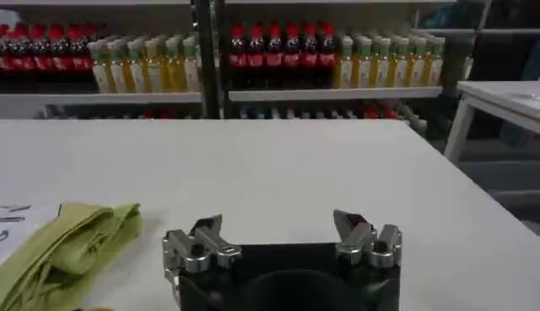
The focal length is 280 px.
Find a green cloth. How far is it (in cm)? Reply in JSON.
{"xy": [49, 271], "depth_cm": 26.9}
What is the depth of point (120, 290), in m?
0.261
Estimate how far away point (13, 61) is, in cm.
107.1
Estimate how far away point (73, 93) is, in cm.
110.9
